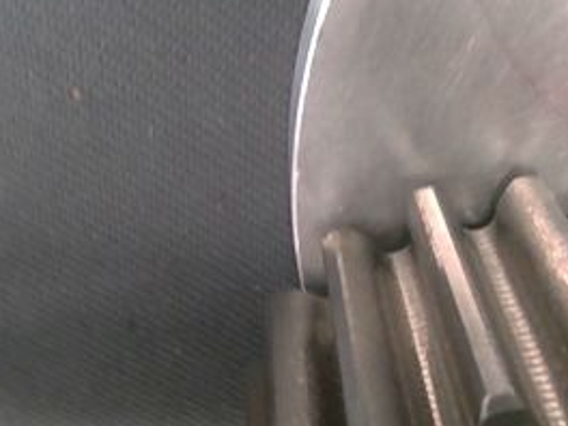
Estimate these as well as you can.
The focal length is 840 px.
Q: Let me know the depth of the spot at pixel x=261, y=196. (in inches)
A: about 3.7 in
Q: Camera-to-spot at pixel x=390, y=117 range? (in inches)
A: about 3.3 in
Q: How far from the camera would you say the spot at pixel x=401, y=138 is? (in inches)
A: about 3.3 in
Q: distance from camera to the spot at pixel x=328, y=74? (in inches)
A: about 3.2 in
